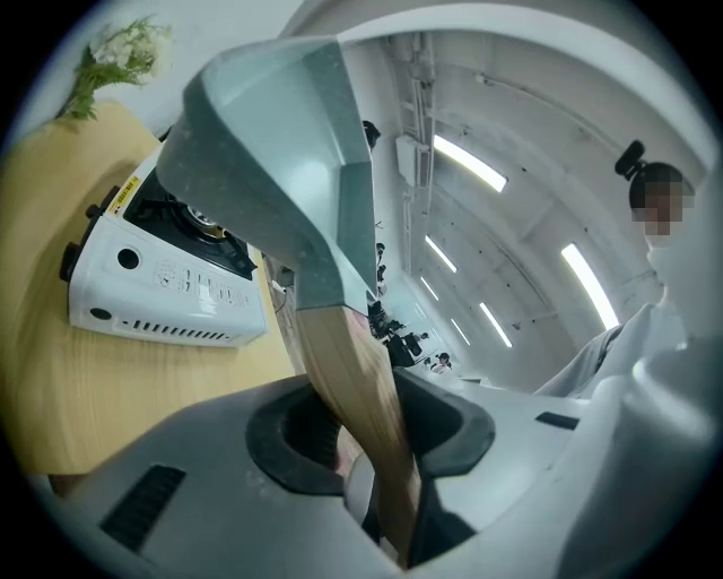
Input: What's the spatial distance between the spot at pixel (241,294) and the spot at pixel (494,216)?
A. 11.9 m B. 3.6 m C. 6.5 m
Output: B
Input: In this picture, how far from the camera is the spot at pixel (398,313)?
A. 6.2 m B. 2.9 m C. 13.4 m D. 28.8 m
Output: A
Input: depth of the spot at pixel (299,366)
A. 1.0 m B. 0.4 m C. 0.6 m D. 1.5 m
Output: D
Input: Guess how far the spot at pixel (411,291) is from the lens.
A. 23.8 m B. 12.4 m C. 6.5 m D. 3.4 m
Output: C
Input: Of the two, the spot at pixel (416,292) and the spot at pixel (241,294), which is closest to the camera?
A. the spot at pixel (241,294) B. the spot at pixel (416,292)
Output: A
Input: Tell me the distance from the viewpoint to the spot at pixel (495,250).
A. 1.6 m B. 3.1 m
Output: B
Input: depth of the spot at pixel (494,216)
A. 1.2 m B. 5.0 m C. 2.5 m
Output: C
